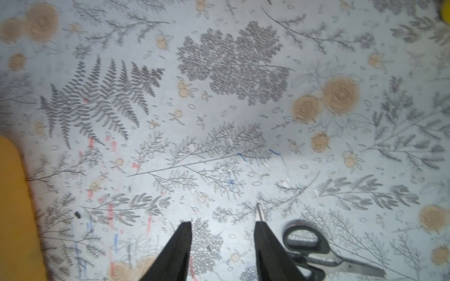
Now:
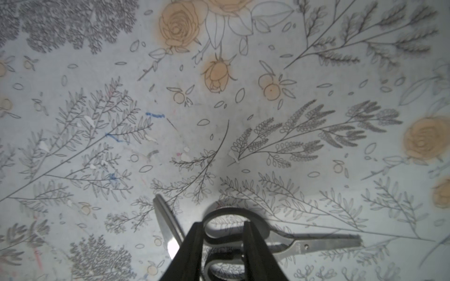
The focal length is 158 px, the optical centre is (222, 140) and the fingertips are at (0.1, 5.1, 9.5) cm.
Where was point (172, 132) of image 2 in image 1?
[282, 166]
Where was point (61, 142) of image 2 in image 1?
[204, 149]
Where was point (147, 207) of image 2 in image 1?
[248, 210]
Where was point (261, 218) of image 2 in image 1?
[325, 239]
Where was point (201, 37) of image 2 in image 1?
[316, 119]
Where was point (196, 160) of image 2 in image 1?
[292, 188]
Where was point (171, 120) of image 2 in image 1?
[284, 159]
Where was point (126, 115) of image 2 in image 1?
[256, 146]
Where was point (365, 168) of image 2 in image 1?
[395, 225]
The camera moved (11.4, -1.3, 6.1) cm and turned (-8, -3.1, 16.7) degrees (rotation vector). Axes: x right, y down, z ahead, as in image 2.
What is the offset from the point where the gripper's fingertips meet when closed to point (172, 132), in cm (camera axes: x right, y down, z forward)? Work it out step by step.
Same point in image 1: (282, 166)
Lens distortion: small
Without the rotation = (282, 166) rotated by (8, 3.1, -16.7) degrees = (293, 125)
Parallax in x = 293 - 172 = 121 px
Pixels from centre = 293 - 222 = 71 px
Depth = (focal length * move right - pixels from centre * move ahead) / parallax = (158 * 11.4 - 71 * 6.1) / 121 = (1801.2 - 433.1) / 121 = 1368.1 / 121 = 11.3 cm
Right of the camera = (x - centre x) * depth / focal length = (172 - 222) * 11.3 / 158 = -3.6 cm
Down from the camera = (y - centre y) * depth / focal length = (132 - 140) * 11.3 / 158 = -0.6 cm
Offset = (right, down, depth) - fingertips = (-3.6, -0.6, 11.3) - (0.1, 5.1, 9.5) = (-3.7, -5.7, 1.8) cm
Between the fingers? no
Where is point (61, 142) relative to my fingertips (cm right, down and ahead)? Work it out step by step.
Same point in image 1: (204, 149)
Lens distortion: small
Without the rotation = (204, 149) rotated by (8, 3.1, -16.7) degrees = (213, 131)
Parallax in x = 213 - 61 = 152 px
Pixels from centre = 213 - 222 = -9 px
Depth = (focal length * move right - pixels from centre * move ahead) / parallax = (158 * 11.4 - (-9) * 6.1) / 152 = (1801.2 - (-54.9)) / 152 = 1856.1 / 152 = 12.2 cm
Right of the camera = (x - centre x) * depth / focal length = (61 - 222) * 12.2 / 158 = -12.4 cm
Down from the camera = (y - centre y) * depth / focal length = (142 - 140) * 12.2 / 158 = 0.2 cm
Offset = (right, down, depth) - fingertips = (-12.4, 0.2, 12.2) - (0.1, 5.1, 9.5) = (-12.5, -4.9, 2.7) cm
Between the fingers? no
